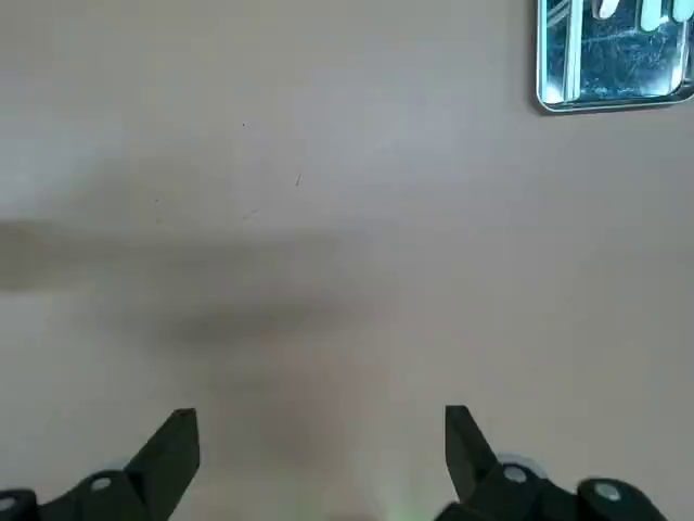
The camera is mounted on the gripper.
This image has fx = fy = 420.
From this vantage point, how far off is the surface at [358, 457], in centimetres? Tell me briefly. The range from the camera to the surface at [358, 457] is 62.7 cm.
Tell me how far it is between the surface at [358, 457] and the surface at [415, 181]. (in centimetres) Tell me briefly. The surface at [415, 181] lies at a distance from the surface at [358, 457] of about 41.2 cm.
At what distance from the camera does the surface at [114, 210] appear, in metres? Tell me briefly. The range from the camera to the surface at [114, 210] is 0.557 m.
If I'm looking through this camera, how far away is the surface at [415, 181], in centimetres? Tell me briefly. The estimated depth of the surface at [415, 181] from the camera is 55.0 cm.
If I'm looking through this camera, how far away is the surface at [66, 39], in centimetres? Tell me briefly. The surface at [66, 39] sits 51.6 cm from the camera.
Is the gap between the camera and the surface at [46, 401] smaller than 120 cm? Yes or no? yes
